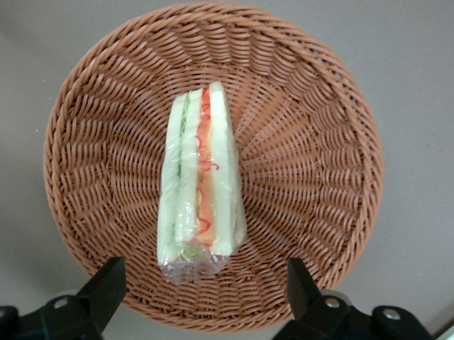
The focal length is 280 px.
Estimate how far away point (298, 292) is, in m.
0.123
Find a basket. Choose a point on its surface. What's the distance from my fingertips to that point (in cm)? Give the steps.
Where the fingertips would meet: at (208, 261), depth ≈ 16.3 cm
Basket: at (319, 178), depth ≈ 27.4 cm
Forward = object depth − fingertip depth = 27.4 − 16.3 = 11.1 cm
Right of the fingertips ≈ 10.2 cm
Down from the fingertips ≈ -4.8 cm
Straight-line distance = √(forward² + right² + down²) = √(11.1² + 10.2² + (-4.8)²) = 15.8 cm
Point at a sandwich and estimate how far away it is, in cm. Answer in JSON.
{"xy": [199, 192], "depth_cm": 18.2}
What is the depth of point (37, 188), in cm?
30.9
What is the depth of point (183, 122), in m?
0.215
